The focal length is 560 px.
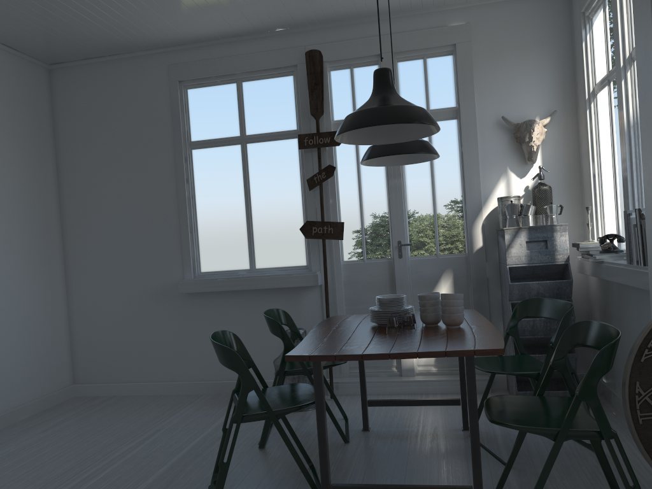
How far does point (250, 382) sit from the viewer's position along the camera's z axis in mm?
3107

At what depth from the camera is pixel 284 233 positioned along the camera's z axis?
19.1ft

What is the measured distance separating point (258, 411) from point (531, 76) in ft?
13.1

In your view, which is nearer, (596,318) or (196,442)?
(196,442)

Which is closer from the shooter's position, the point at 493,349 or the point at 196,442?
the point at 493,349

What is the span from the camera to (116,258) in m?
6.14

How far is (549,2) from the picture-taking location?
5205 millimetres

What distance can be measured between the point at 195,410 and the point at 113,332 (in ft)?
4.90

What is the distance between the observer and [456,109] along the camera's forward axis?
544 centimetres

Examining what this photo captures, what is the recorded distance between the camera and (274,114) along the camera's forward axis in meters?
5.81

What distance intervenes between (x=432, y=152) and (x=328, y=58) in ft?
6.03

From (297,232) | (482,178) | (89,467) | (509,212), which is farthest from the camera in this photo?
(297,232)

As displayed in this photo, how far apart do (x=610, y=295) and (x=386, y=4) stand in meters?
3.25

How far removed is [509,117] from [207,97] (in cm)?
306

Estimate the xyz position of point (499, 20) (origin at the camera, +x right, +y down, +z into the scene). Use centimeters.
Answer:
(163, -220, 530)

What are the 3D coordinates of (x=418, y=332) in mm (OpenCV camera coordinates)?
(560, 468, 3415)

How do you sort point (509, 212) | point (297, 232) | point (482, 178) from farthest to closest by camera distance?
point (297, 232)
point (482, 178)
point (509, 212)

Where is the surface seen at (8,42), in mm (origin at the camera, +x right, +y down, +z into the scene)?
(-3106, -2072, 5525)

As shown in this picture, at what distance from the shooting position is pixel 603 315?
4786 mm

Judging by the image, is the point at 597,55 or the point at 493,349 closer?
the point at 493,349

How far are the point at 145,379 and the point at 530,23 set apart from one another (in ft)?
17.3

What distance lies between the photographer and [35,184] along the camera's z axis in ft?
19.4

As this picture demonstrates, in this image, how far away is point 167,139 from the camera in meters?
5.98
